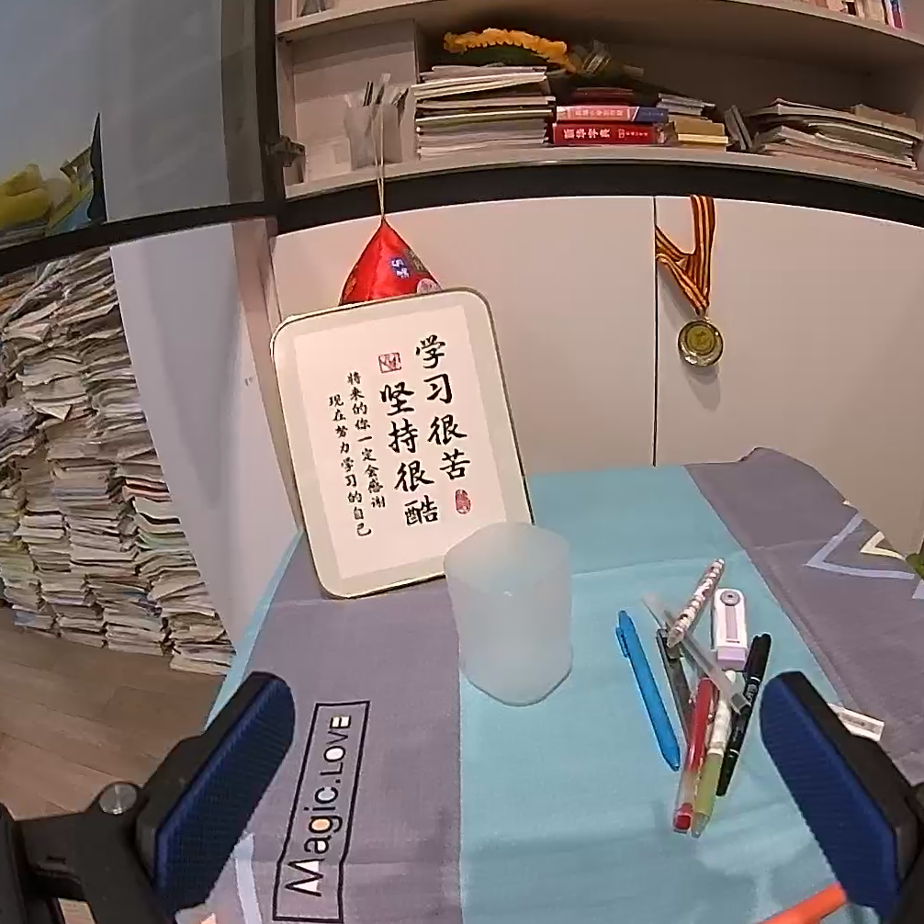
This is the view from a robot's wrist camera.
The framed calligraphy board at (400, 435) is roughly 19.1 centimetres across.
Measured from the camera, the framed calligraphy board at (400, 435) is 45.6 centimetres away.
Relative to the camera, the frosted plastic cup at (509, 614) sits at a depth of 31.1 centimetres.
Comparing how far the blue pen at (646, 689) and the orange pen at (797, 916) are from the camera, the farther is the blue pen.
